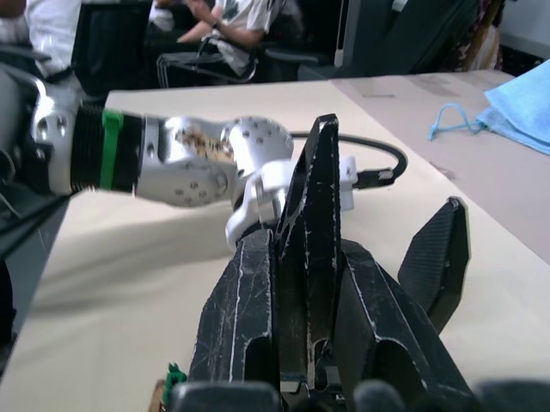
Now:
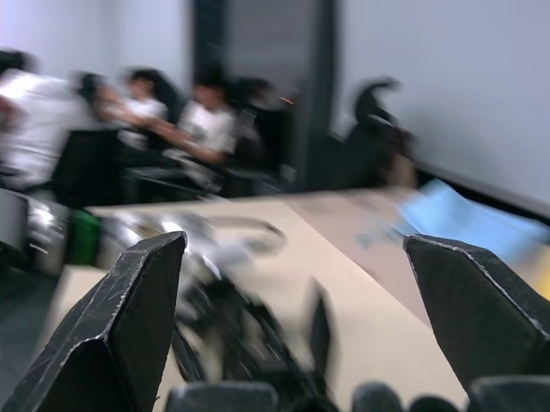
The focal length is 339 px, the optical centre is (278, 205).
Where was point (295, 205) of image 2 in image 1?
[349, 90]
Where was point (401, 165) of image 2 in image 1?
[489, 40]
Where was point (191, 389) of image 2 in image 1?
on the gripper
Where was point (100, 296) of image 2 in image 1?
on the gripper
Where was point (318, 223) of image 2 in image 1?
[380, 113]
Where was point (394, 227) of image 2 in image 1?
[477, 119]
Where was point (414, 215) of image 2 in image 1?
[509, 104]
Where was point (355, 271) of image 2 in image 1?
[432, 174]
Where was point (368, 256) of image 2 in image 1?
[447, 155]
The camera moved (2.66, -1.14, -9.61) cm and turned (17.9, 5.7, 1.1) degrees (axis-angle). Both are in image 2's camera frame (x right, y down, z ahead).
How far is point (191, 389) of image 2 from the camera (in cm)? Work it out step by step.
In image 1: it moves with the camera, so can't triangulate
Estimated depth ≈ 5.2 cm
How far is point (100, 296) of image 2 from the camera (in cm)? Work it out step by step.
In image 1: it moves with the camera, so can't triangulate
Estimated depth ≈ 6.5 cm
